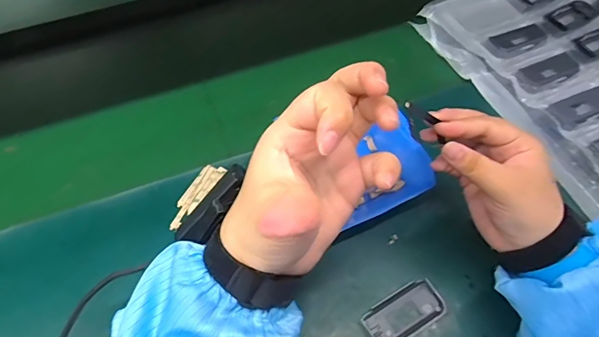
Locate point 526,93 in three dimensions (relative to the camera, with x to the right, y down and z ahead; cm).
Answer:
(26.8, -9.0, 51.6)

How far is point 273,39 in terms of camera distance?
695mm

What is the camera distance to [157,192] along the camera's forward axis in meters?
0.46

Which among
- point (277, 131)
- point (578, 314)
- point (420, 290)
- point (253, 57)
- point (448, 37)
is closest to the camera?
point (277, 131)

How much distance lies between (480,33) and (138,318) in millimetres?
523

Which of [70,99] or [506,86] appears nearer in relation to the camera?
[506,86]

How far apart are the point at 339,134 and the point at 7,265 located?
1.308 feet

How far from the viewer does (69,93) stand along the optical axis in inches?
29.76

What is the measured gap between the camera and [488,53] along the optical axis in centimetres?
54.0

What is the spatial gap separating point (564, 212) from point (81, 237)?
447 mm

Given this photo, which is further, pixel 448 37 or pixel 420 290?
pixel 448 37

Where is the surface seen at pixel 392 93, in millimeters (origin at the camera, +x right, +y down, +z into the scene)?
(124, -102, 574)

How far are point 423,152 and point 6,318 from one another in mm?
437

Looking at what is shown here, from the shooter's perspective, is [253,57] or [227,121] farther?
[253,57]

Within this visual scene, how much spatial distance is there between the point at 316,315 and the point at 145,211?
0.679 feet

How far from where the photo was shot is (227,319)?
0.831 ft

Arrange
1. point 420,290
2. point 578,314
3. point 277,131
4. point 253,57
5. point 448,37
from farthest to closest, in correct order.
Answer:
point 253,57, point 448,37, point 420,290, point 578,314, point 277,131

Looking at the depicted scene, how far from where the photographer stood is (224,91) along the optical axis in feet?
1.84

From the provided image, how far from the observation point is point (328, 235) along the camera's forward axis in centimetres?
27.8

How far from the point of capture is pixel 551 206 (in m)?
0.33

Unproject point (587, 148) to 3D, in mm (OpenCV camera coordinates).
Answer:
(304, -23, 470)

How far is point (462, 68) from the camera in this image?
0.57m

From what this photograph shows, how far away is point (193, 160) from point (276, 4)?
282mm
